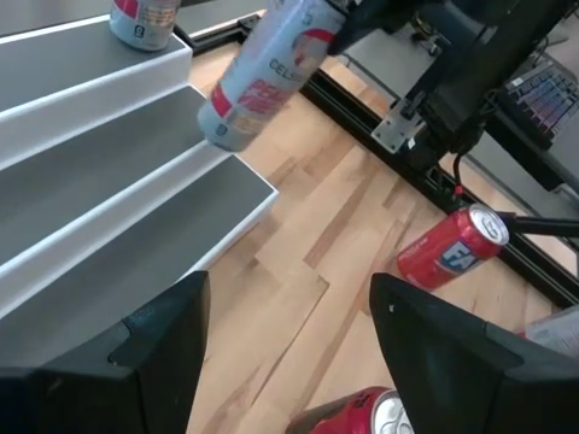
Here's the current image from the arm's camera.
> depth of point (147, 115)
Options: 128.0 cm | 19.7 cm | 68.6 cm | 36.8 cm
36.8 cm
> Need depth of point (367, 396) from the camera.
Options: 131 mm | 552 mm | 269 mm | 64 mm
269 mm
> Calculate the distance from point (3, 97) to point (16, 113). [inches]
0.7 in.
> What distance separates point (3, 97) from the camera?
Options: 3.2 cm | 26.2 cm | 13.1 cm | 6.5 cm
26.2 cm
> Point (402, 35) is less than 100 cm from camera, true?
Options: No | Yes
No
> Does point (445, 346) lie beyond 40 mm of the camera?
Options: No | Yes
Yes
